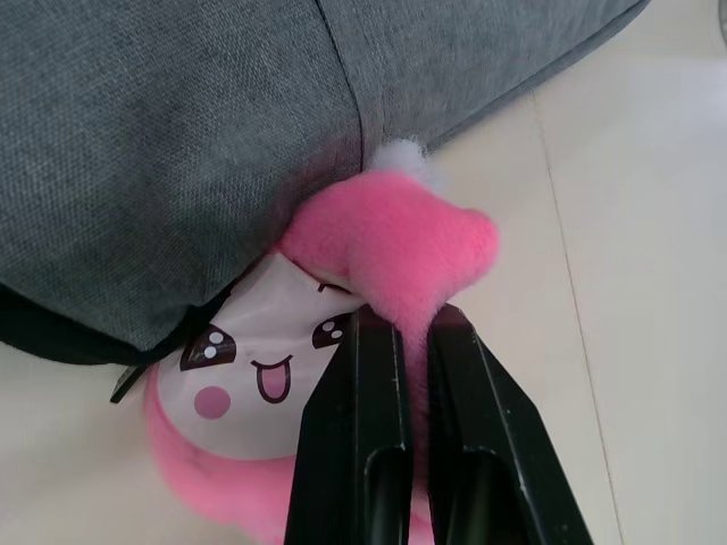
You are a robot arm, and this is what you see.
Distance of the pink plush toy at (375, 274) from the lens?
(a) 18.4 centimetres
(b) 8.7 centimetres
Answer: (b) 8.7 centimetres
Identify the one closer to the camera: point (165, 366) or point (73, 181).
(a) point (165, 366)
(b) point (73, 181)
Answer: (b) point (73, 181)
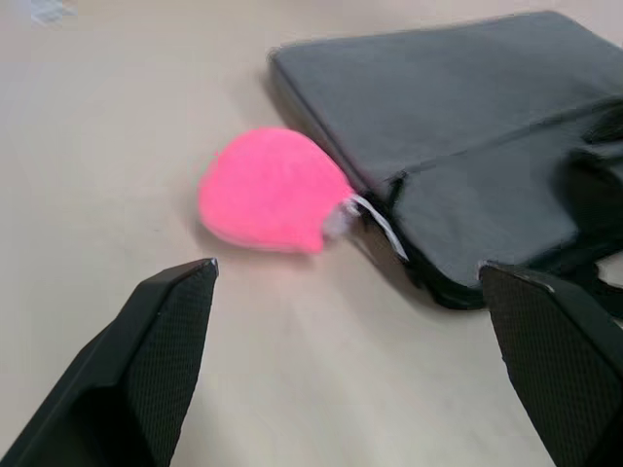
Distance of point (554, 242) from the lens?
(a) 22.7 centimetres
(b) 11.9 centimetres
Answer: (a) 22.7 centimetres
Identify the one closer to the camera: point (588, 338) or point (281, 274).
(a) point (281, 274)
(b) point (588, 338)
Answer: (b) point (588, 338)
